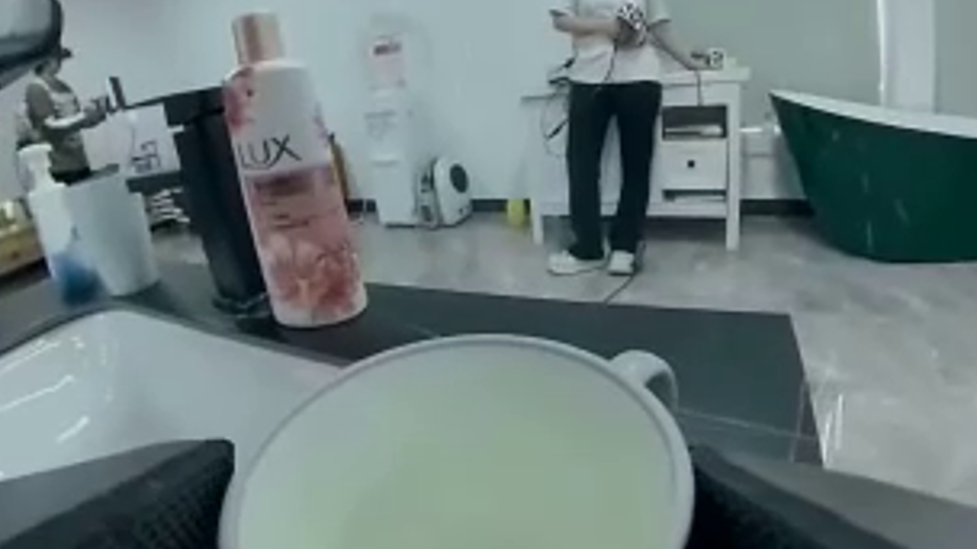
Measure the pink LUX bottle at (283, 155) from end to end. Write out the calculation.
Actual size: about 21.3 cm
Edges: (249, 13), (324, 325)
Apparent size = sqrt((324 - 249)^2 + (325 - 13)^2) = 321 px
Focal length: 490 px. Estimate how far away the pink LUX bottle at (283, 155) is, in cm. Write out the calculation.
Depth = focal length * actual size / apparent size = 490 * 21.3 / 321 = 32.5 cm
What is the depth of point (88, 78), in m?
4.154
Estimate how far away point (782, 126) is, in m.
2.005
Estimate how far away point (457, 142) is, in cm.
338.8
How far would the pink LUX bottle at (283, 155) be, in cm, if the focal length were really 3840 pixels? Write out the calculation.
Depth = focal length * actual size / apparent size = 3840 * 21.3 / 321 = 254.8 cm
